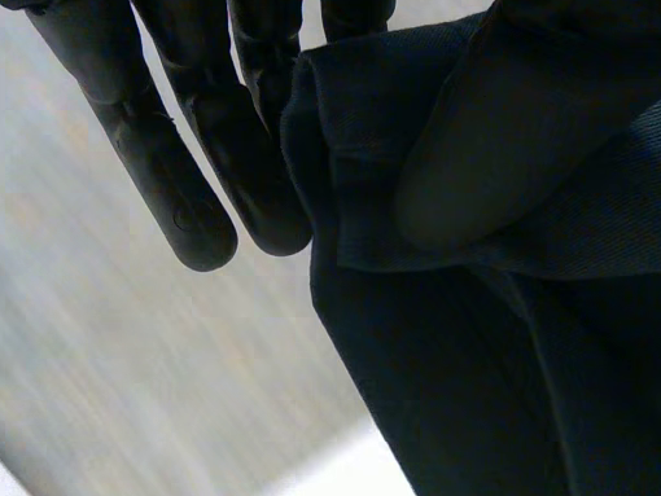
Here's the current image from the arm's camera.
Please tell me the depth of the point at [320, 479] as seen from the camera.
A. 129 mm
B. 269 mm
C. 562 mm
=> C. 562 mm
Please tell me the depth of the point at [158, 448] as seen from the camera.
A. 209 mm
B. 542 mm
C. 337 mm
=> B. 542 mm
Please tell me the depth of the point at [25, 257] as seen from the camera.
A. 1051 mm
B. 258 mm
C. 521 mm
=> C. 521 mm
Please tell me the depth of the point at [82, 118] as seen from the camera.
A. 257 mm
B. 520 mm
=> B. 520 mm
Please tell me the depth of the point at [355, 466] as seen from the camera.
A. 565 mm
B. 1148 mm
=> A. 565 mm
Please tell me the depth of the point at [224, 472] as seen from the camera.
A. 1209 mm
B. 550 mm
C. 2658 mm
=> B. 550 mm
